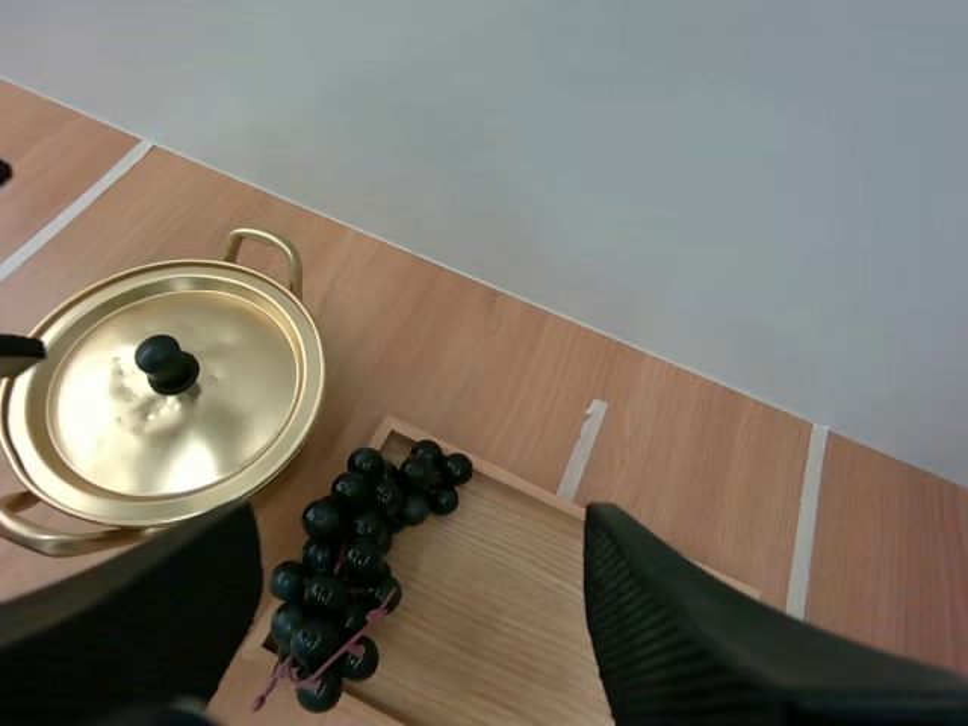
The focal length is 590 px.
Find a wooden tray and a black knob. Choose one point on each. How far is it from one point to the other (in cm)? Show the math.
Wooden tray: at (486, 643), depth ≈ 34.1 cm
Black knob: at (170, 366), depth ≈ 31.2 cm
Difference across the image ≈ 23.4 cm
Depth difference = 34.1 - 31.2 = 2.9 cm
Distance = √(difference across the image² + depth difference²) = √(23.4² + 2.9²) = 23.6 cm
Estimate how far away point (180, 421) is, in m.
0.319
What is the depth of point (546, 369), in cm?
44.9
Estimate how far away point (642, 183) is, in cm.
34.6
